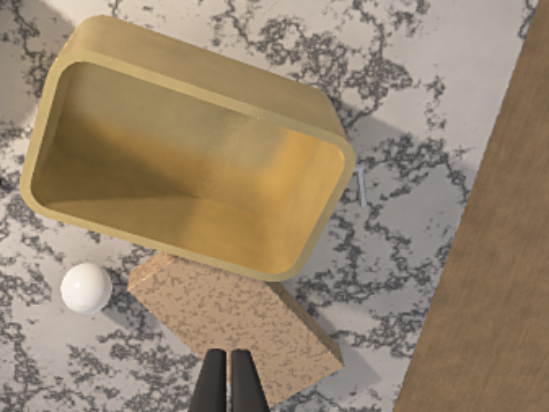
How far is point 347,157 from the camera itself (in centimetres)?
40.3

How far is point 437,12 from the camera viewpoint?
0.439m

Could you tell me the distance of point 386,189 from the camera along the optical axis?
50.9 cm

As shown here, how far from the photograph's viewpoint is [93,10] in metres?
0.415

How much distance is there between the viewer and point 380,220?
1.717 ft

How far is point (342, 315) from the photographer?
57.1 cm

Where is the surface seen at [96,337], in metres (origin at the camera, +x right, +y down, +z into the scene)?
(-0.155, 0.115, 0.562)

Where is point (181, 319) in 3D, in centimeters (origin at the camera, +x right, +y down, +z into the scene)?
(-7.6, 9.2, 52.7)

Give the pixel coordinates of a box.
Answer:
(238,321)

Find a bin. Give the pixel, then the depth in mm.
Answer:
(184, 152), 472 mm

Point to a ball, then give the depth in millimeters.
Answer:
(87, 289), 489 millimeters

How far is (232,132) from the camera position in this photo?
1.535ft

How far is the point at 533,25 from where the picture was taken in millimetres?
1368

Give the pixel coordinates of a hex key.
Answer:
[360, 184]
